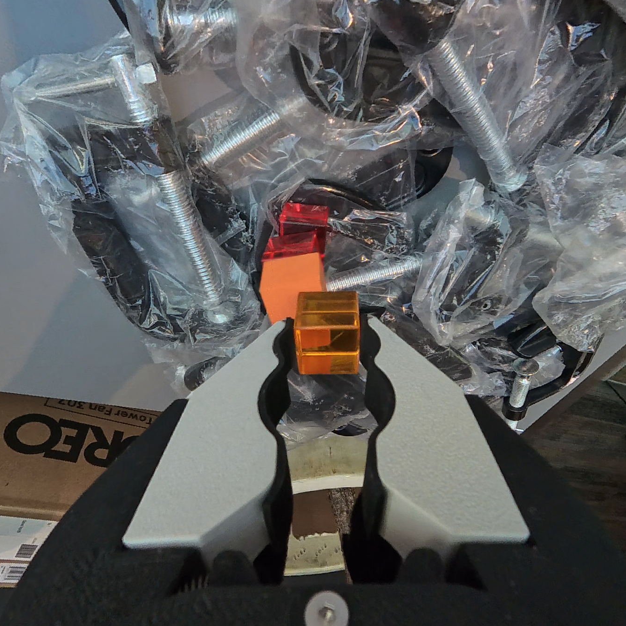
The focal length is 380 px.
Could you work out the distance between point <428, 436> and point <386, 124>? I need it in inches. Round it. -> 6 in
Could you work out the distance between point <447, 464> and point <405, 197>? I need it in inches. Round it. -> 7 in
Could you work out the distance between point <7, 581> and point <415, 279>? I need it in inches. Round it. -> 21 in
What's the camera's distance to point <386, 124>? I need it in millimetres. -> 183 mm
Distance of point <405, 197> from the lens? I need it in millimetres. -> 231 mm
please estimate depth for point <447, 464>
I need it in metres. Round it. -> 0.07 m
